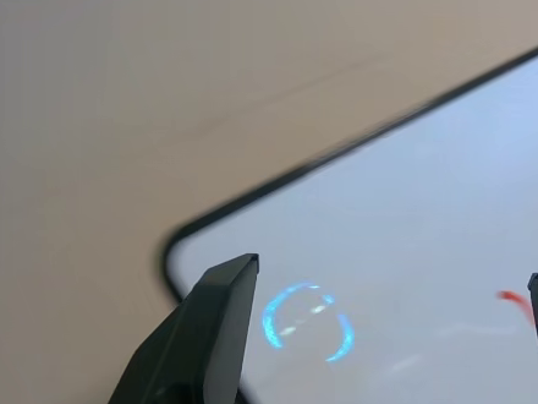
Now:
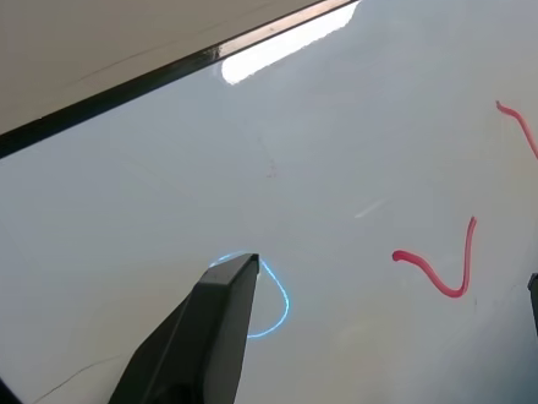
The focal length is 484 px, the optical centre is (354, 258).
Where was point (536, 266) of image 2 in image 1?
out of view
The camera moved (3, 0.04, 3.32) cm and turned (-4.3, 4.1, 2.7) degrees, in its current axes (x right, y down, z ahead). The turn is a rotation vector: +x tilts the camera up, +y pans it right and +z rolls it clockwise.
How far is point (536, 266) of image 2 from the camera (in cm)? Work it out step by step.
Match in image 1: out of view, so can't triangulate
Estimated depth ≈ 23.0 cm
